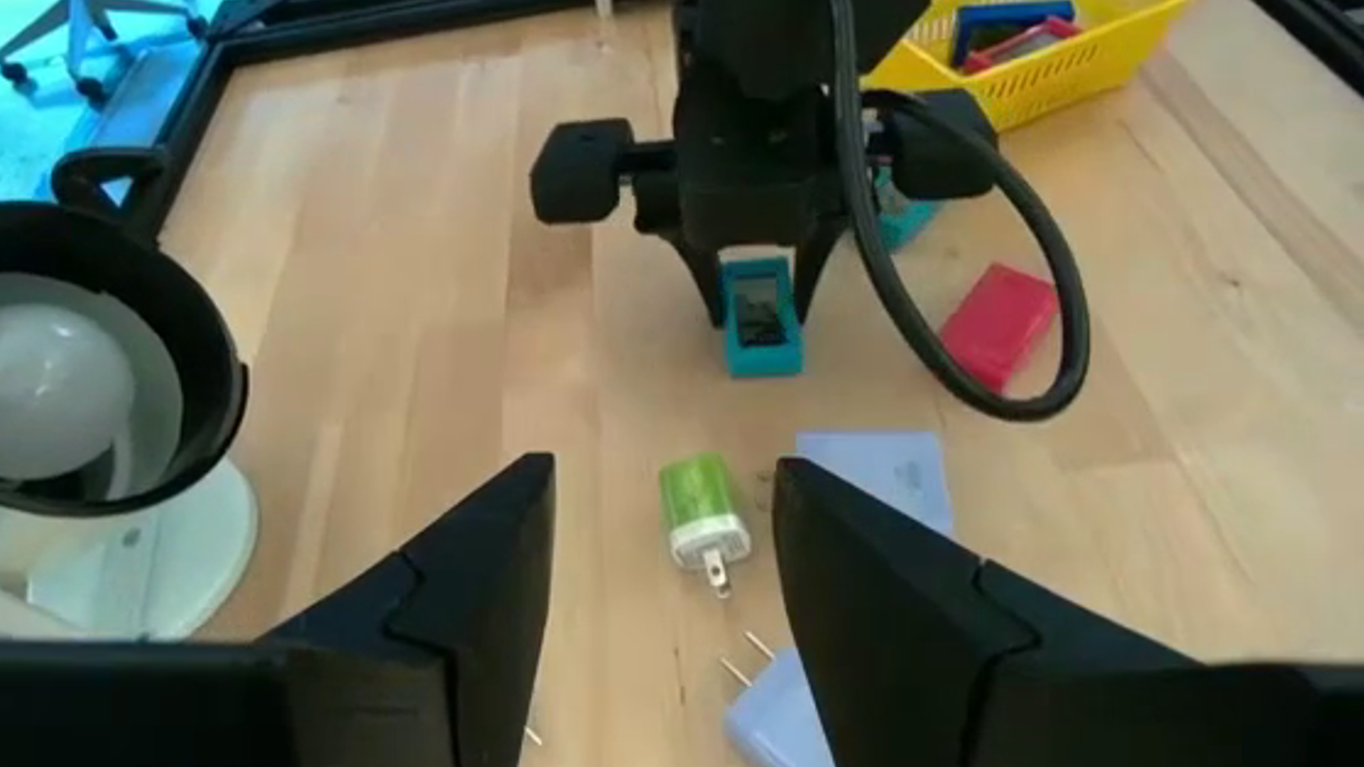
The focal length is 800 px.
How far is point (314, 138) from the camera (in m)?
0.56
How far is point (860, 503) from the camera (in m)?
0.09
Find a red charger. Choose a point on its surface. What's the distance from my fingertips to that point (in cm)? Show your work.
Where the fingertips would meet: pixel (661, 490), depth ≈ 11.0 cm
Red charger: pixel (997, 327), depth ≈ 34.9 cm
Forward = object depth − fingertip depth = 34.9 − 11.0 = 23.9 cm
Right of the fingertips ≈ 17.1 cm
Down from the fingertips ≈ -3.0 cm
Distance = √(forward² + right² + down²) = √(23.9² + 17.1² + (-3.0)²) = 29.5 cm
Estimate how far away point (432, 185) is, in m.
0.51
